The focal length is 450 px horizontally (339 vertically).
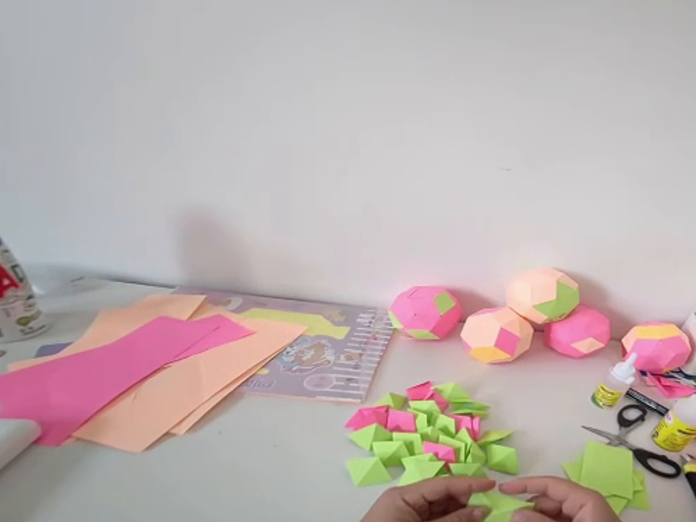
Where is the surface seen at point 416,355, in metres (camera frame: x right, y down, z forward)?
(0.081, 0.159, 0.571)

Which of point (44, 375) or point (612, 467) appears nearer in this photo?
point (612, 467)

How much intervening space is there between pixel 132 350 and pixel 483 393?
387mm

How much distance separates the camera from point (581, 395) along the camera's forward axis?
0.48 metres

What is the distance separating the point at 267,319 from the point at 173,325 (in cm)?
9.7

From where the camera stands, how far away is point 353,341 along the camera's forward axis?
605mm

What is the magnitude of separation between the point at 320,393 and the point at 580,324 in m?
0.33

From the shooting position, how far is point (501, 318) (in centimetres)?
51.2

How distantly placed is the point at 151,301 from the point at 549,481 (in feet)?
1.85

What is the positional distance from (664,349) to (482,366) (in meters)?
0.24

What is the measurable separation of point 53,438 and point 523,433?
419mm

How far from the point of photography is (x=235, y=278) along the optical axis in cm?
73.5

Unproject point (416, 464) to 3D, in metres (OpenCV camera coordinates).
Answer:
(0.056, 0.249, 0.399)

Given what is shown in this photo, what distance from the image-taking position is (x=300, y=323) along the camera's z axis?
64.5 cm

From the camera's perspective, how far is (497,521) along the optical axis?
0.31 metres

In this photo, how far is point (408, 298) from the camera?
0.58 metres

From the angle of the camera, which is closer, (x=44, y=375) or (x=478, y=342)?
(x=478, y=342)

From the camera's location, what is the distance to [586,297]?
562 mm

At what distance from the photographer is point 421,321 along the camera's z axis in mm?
562

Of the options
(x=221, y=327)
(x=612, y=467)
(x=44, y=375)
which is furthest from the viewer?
(x=221, y=327)

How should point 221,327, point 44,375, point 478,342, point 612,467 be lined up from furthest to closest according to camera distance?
1. point 221,327
2. point 44,375
3. point 478,342
4. point 612,467

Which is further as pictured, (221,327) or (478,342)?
(221,327)

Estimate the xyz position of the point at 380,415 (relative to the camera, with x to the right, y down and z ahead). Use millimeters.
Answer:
(28, 210, 465)
